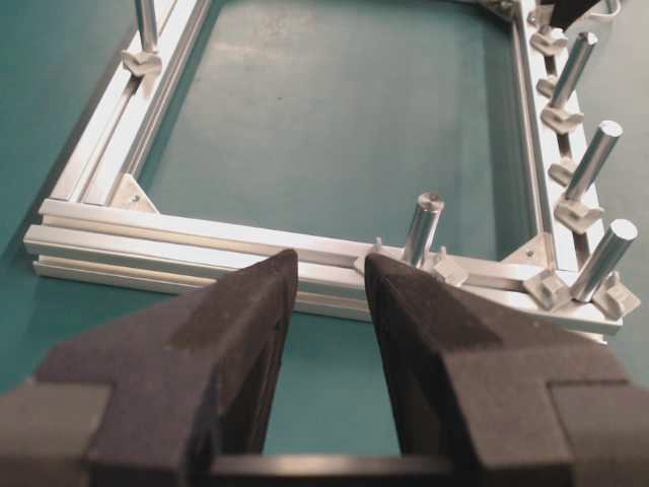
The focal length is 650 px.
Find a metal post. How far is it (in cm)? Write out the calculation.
Position in the image: (621, 233)
Edge pixels: (592, 253), (613, 267)
Size in pixels = √((613 − 592)² + (267 − 253)²) = 25 px
True size ≈ 1.2 cm
Depth = focal length × true size ÷ size in pixels = 650 × 1.2 ÷ 25 = 31.2 cm
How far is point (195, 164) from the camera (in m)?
0.406
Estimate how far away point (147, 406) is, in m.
0.067
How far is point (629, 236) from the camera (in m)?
0.286
